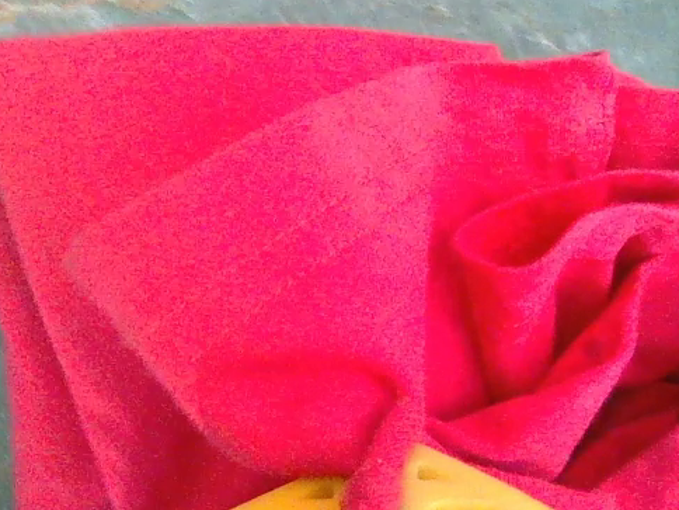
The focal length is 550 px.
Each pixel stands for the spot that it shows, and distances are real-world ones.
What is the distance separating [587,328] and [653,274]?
2.3cm

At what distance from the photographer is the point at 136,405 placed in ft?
0.397

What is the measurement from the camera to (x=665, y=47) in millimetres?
390

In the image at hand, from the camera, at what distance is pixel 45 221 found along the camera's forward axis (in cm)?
13.8

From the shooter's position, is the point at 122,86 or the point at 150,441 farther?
the point at 122,86

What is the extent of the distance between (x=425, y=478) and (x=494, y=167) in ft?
0.267

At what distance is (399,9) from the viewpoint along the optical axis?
0.253 meters

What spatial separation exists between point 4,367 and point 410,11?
0.215 meters

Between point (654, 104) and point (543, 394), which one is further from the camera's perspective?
point (654, 104)

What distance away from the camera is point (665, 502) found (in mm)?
117

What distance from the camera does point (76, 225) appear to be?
139mm

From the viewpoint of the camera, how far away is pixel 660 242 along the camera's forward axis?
0.412 ft

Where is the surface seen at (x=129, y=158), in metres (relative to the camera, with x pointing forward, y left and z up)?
(0.148, 0.055, 0.025)

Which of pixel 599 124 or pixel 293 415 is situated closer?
pixel 293 415

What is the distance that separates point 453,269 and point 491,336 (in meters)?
0.017

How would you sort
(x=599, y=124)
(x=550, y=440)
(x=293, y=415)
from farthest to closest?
(x=599, y=124), (x=550, y=440), (x=293, y=415)

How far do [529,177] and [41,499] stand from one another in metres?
0.145

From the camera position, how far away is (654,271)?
129 millimetres

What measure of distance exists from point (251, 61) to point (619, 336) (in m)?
0.125

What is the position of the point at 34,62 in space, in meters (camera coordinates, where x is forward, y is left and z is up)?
(0.154, 0.082, 0.052)

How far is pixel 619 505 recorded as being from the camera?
0.115 meters

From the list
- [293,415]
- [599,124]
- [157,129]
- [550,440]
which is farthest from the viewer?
[157,129]

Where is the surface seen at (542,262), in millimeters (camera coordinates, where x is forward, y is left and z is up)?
(114, -43, -1)
